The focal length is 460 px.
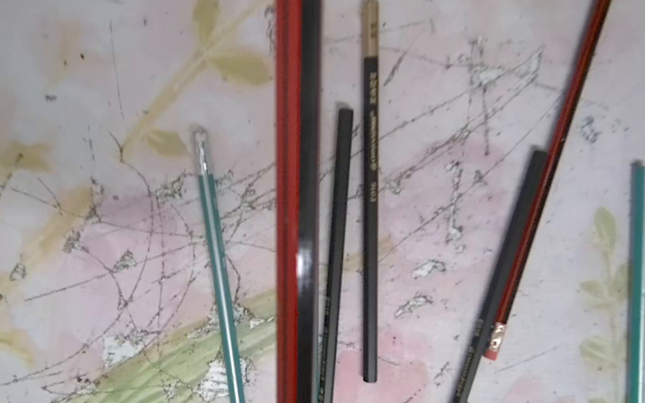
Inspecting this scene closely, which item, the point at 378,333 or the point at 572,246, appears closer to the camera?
the point at 378,333

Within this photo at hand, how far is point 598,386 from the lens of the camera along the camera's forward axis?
0.266m

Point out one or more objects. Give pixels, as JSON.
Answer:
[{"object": "red-and-black pencil", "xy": [296, 70]}]

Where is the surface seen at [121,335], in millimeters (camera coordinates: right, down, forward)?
(-99, 62, 217)

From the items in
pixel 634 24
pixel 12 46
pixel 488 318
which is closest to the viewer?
pixel 12 46

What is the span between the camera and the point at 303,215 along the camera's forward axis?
0.070 m

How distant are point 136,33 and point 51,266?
0.362 feet

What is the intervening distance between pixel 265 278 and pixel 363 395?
0.079 meters

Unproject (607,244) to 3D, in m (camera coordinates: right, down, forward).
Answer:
(0.156, 0.024, 0.267)

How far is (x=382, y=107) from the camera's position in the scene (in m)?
0.243

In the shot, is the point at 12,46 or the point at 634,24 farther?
the point at 634,24

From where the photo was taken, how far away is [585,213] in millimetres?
265

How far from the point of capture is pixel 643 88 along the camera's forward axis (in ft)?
0.890

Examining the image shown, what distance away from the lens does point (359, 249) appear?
0.786 feet

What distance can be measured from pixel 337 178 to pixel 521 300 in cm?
12.1

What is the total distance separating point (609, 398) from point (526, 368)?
5.6 cm

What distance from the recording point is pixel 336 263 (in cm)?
23.2

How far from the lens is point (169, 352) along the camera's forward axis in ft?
0.724
